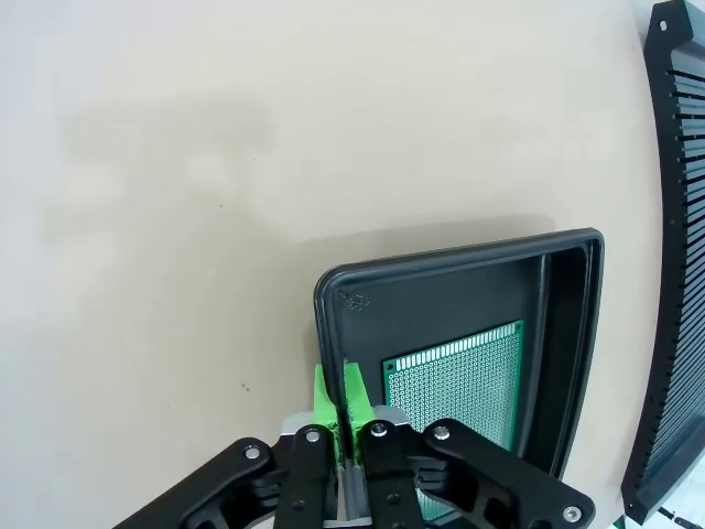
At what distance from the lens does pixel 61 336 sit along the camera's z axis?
11.9 cm

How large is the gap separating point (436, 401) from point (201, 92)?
0.518ft

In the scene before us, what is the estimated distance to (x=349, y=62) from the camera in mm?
137

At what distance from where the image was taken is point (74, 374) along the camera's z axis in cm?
12.2

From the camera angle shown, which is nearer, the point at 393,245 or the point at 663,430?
the point at 393,245

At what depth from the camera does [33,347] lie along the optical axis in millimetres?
115

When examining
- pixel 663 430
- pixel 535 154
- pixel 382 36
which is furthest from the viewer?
pixel 663 430

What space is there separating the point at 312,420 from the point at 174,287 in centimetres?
6.7

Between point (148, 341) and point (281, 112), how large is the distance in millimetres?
96

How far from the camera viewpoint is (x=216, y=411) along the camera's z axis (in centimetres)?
14.5

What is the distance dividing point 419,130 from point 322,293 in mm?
80

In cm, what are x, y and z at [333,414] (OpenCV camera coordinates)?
(-0.6, 4.5, 11.7)

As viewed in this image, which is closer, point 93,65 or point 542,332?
point 93,65

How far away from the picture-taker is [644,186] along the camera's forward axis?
0.215m

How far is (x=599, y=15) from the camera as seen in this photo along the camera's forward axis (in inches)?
7.04

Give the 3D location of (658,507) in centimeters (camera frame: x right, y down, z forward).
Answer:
(33.2, 26.0, 28.0)

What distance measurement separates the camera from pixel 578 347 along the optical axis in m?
0.165

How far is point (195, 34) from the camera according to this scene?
116mm

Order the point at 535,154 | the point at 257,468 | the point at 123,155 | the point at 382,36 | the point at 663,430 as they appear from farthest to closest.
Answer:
1. the point at 663,430
2. the point at 535,154
3. the point at 382,36
4. the point at 123,155
5. the point at 257,468

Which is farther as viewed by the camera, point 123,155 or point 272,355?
point 272,355

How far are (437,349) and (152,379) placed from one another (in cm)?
11.6

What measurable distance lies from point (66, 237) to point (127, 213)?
0.025 meters

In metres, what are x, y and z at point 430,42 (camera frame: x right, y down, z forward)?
(0.032, -0.095, 0.146)
